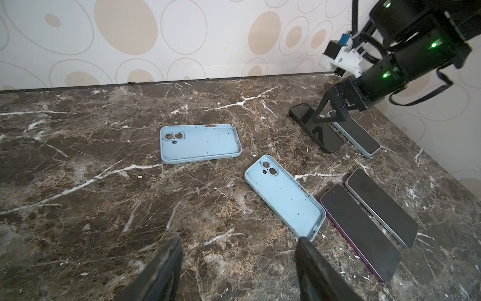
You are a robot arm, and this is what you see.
lateral offset of the light-blue case seen at <278, 188> from the gripper fingers?
A) 8 cm left
B) 8 cm right
-> B
Determine the axial distance between the fingertips and the light-blue case seen at <278, 188>.
A) 19 cm
B) 41 cm
C) 90 cm
-> A
